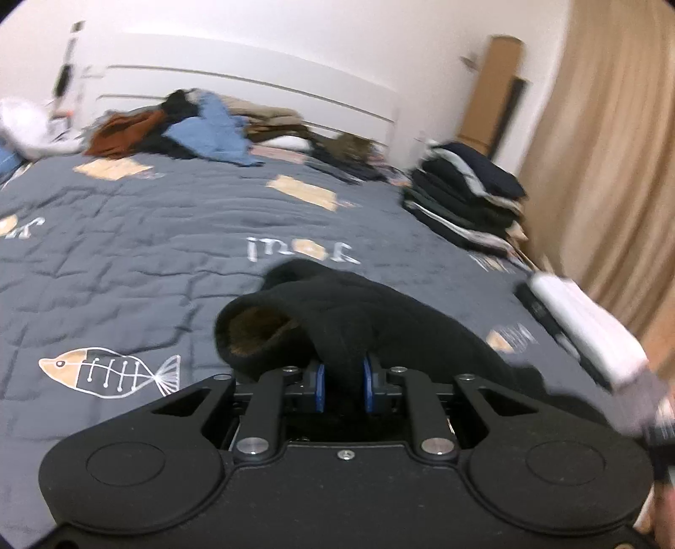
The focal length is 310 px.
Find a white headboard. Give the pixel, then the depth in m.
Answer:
(253, 85), 1.354 m

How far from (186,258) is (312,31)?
5.287ft

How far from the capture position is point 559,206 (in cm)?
136.3

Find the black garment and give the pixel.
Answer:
(338,313)

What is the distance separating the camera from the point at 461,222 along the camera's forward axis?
0.86 m

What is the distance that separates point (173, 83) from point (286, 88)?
0.60 meters

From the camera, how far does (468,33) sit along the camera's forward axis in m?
1.59

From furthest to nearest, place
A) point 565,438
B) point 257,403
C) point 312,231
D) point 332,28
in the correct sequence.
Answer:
1. point 332,28
2. point 312,231
3. point 257,403
4. point 565,438

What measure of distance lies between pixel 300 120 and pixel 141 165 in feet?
3.14

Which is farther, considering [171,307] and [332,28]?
[332,28]

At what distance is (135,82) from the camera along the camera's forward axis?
1099 millimetres

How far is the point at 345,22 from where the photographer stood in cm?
134.9

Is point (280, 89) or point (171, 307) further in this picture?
point (280, 89)

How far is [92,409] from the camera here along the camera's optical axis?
16.5 centimetres

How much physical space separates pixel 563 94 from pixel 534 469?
2.02 m

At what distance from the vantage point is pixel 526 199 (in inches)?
62.01

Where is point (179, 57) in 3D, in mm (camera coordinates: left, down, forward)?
(841, -1112, 1128)

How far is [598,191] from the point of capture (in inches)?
44.70

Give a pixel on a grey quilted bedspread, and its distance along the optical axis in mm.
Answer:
(177,237), 422 mm

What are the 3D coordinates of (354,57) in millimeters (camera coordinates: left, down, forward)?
(-41, -1259, 1480)
